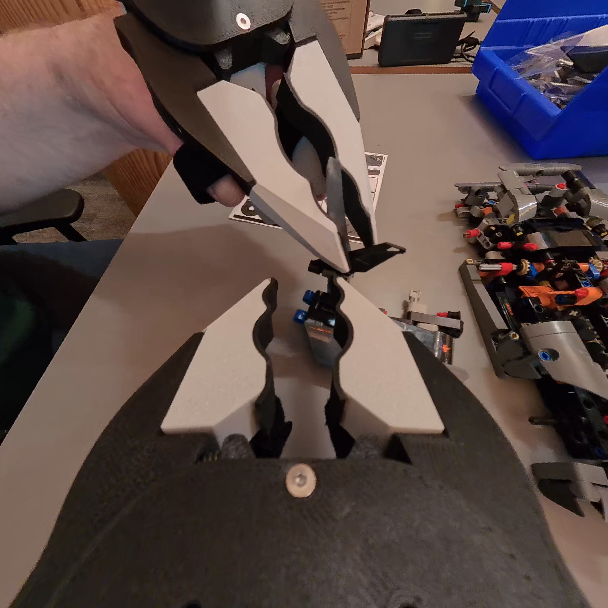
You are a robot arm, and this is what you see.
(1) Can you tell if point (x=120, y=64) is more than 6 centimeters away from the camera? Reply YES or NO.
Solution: YES
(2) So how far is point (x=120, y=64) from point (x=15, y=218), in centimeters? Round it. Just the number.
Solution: 40
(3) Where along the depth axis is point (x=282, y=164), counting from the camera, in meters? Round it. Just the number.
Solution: 0.12
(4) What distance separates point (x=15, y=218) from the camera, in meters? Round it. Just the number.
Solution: 0.37
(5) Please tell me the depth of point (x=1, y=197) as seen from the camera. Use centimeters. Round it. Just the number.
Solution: 21
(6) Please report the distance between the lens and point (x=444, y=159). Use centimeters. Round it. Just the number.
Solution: 32
